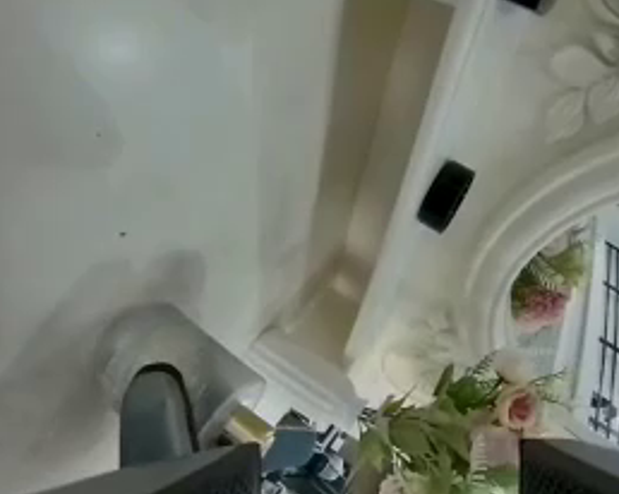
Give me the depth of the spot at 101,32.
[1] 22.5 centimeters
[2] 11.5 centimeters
[2] 11.5 centimeters
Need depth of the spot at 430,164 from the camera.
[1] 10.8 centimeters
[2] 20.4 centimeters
[2] 20.4 centimeters
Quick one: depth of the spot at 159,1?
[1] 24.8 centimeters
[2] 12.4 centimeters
[2] 12.4 centimeters
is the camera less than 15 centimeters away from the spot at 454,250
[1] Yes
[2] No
[2] No
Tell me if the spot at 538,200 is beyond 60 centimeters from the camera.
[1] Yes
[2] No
[2] No
